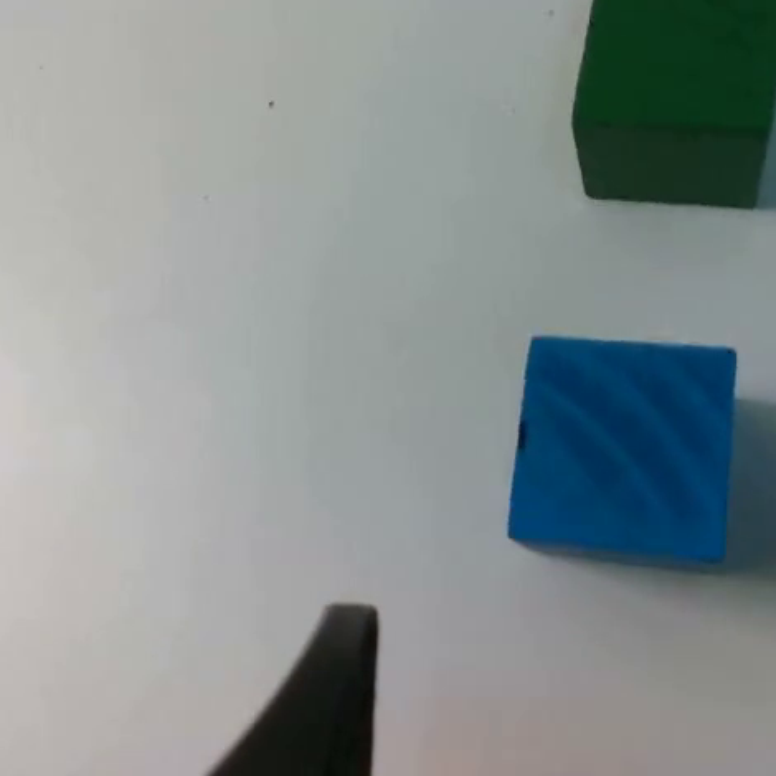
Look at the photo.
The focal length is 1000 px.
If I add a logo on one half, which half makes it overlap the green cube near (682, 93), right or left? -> right
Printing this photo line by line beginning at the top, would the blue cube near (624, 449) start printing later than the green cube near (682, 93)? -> yes
